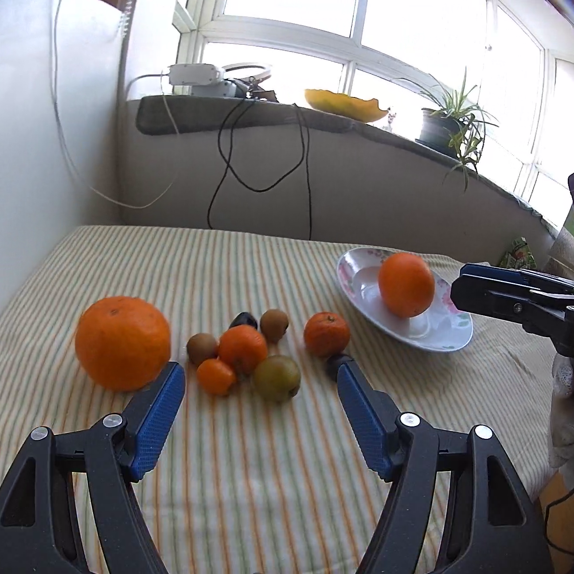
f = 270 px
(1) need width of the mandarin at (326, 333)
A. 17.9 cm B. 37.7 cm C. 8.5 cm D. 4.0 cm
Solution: D.
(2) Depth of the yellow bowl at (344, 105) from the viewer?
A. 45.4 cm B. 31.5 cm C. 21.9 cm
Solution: A.
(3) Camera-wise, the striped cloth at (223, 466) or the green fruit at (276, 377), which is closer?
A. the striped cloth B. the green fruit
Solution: A.
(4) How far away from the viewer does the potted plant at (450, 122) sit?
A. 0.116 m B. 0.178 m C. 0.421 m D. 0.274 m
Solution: C.
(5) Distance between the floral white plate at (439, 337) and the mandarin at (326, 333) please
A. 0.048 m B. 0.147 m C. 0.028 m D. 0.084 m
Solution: B.
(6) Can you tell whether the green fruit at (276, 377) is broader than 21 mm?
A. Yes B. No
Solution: A.
